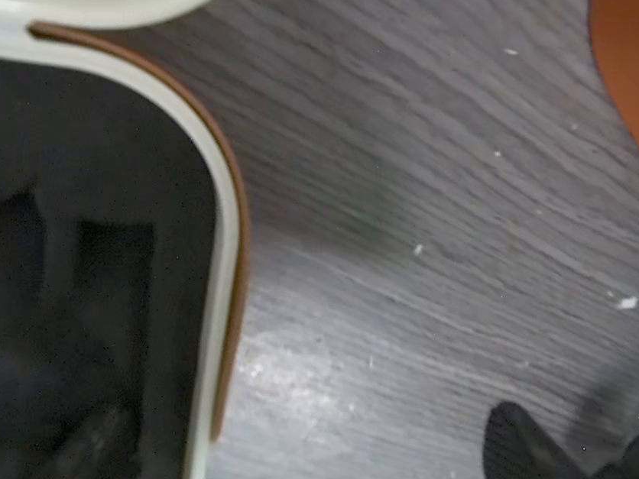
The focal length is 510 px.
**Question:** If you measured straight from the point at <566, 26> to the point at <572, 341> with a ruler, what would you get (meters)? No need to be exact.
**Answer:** 0.08 m

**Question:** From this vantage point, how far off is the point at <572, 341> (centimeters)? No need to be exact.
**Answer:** 15 cm

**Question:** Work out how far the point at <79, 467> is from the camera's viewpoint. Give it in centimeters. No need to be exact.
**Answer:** 8 cm

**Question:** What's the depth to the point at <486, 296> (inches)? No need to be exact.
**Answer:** 5 in

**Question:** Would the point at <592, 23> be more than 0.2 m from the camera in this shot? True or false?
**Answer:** false

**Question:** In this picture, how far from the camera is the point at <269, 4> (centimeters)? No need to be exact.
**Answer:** 9 cm

